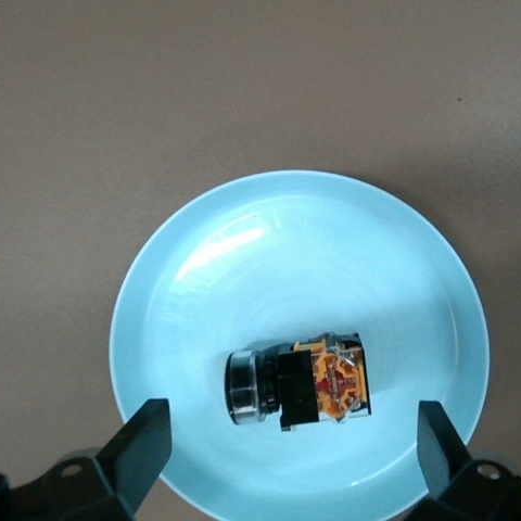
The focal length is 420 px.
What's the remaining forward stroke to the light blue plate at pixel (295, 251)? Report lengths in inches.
Approximately 2.1 in.
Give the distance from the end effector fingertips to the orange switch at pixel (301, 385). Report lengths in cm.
Approximately 3.1 cm.
